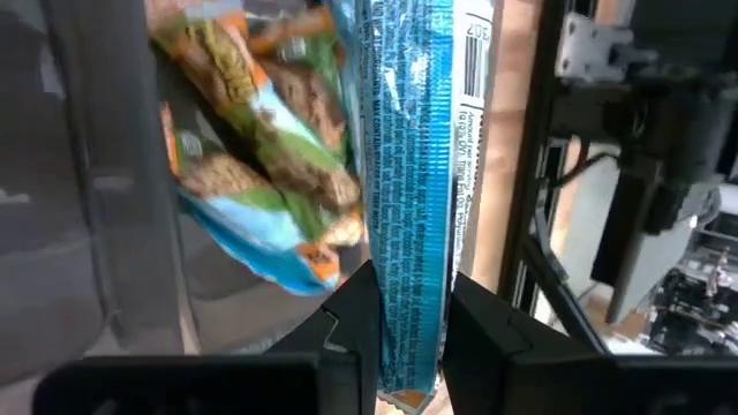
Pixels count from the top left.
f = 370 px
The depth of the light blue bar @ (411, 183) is 7.4 cm.
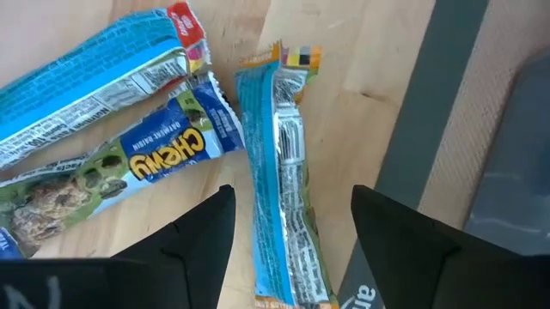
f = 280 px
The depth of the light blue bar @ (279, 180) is 11.6 cm.
